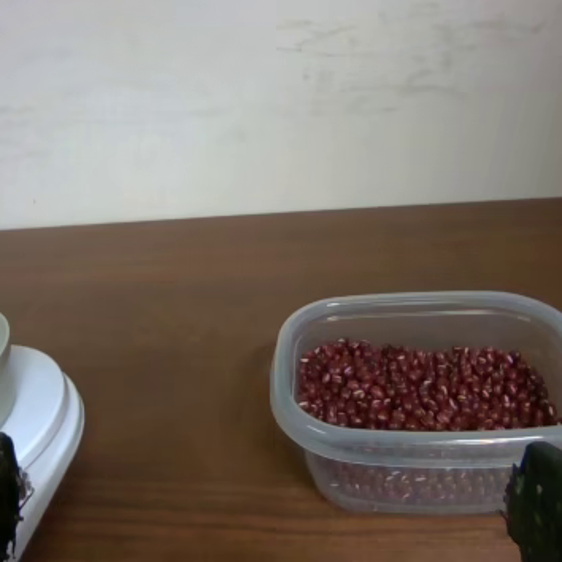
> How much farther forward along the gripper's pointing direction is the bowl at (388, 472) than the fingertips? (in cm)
10.8 centimeters.
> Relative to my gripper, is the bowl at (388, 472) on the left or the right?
Right.
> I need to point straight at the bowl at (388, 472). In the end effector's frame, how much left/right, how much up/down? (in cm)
Right: 5.3 centimeters; down: 11.1 centimeters.
